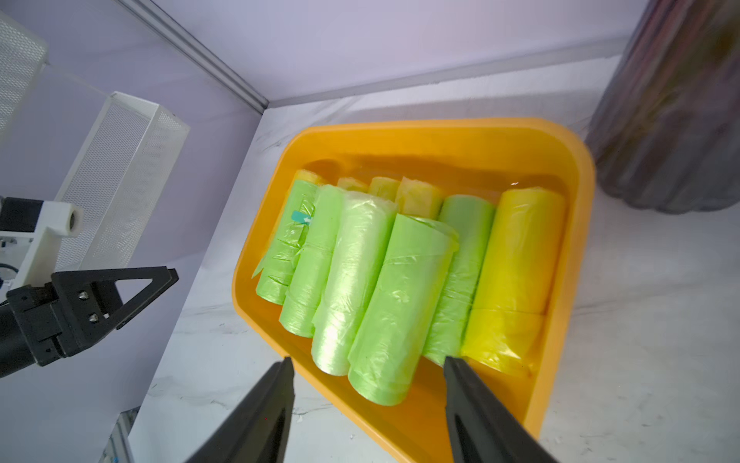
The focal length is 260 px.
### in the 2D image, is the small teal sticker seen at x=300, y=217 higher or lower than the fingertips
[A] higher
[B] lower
A

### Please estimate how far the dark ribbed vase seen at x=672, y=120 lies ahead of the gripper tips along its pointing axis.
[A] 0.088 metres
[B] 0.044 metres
A

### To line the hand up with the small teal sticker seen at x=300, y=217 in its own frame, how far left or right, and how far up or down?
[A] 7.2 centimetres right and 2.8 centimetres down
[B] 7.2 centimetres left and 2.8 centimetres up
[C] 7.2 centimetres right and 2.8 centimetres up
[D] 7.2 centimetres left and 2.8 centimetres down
D

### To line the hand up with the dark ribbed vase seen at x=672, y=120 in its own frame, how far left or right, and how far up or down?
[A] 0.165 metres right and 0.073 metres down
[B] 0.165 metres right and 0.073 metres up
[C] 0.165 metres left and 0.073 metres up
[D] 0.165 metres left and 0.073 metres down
B

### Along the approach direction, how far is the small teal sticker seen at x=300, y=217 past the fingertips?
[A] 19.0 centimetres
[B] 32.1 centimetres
A

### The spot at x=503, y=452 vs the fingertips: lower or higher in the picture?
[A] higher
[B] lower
B

